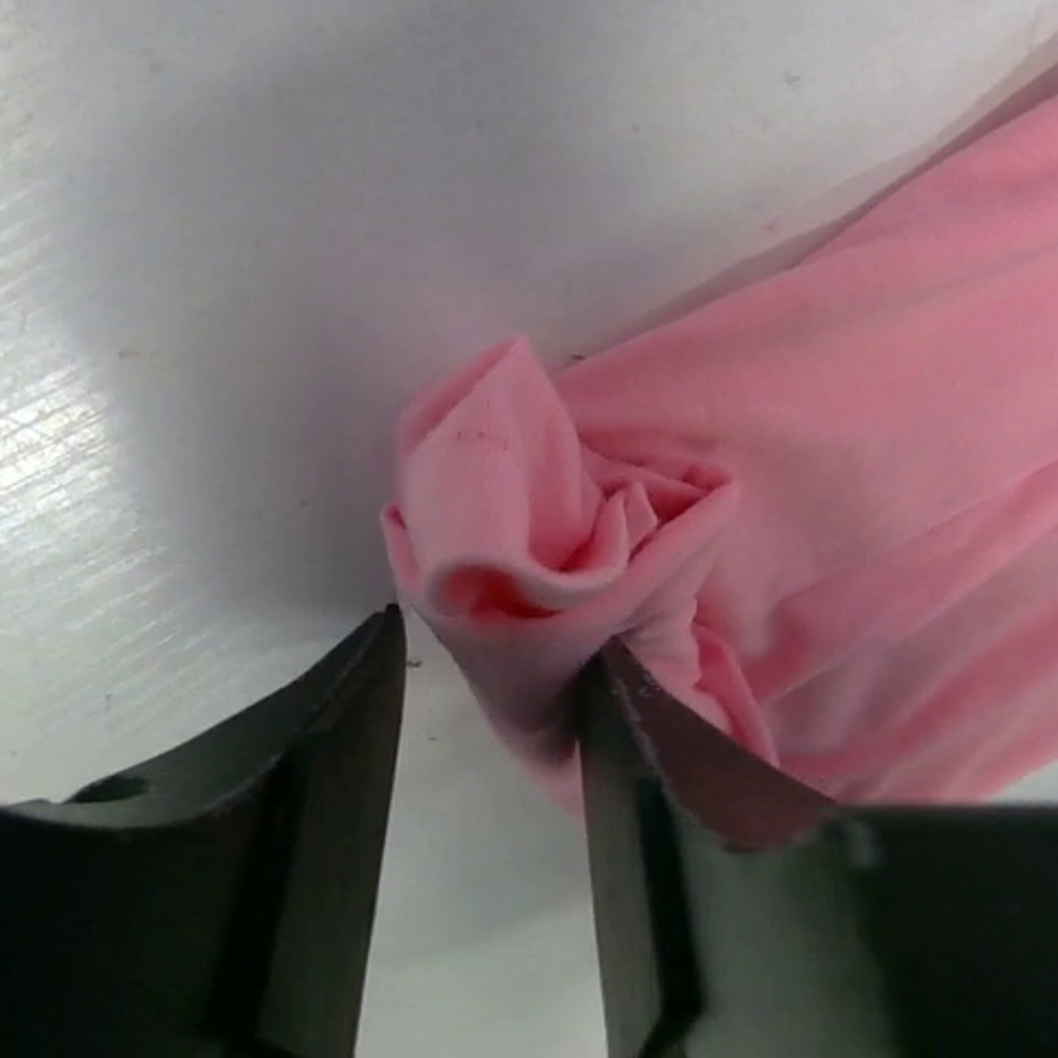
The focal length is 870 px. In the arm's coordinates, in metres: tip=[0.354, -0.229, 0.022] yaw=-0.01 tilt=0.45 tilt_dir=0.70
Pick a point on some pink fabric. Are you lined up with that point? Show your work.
Pink fabric: at (898, 505)
Spot straight below the gripper: (491, 637)
Error right in the image ≈ 0.083 m
Error up in the image ≈ 0.009 m
Image right, in the arm's axes = (cos(yaw), sin(yaw)) = (cos(-0.01), sin(-0.01)) = (1.000, -0.010)
Image up, in the arm's axes = (-sin(yaw), cos(yaw)) = (0.010, 1.000)
Move = error right × image right + error up × image up = 0.083 × (1.000, -0.010) + 0.009 × (0.010, 1.000) = (0.083, 0.008) m
New position = tip + move = (0.354, -0.229) + (0.083, 0.008) = (0.437, -0.221) m
Length of the move = √(0.083² + 0.008²) = 0.083 m
Lined up (within 0.02 m)? 0.083 ≥ 0.02, so no
